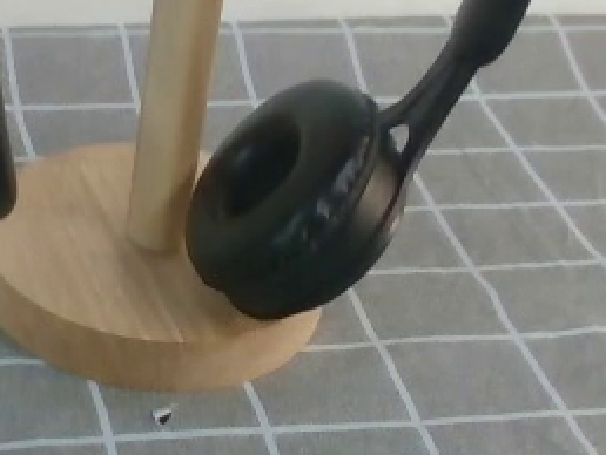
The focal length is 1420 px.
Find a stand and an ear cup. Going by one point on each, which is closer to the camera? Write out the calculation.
Stand: pixel (90, 282), depth ~ 48.5 cm
Ear cup: pixel (294, 198), depth ~ 43.4 cm
Comparison: 43.4 < 48.5
Closer to the camera: ear cup
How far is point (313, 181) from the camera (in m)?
0.429
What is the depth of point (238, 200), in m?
0.464
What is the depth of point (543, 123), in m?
0.627
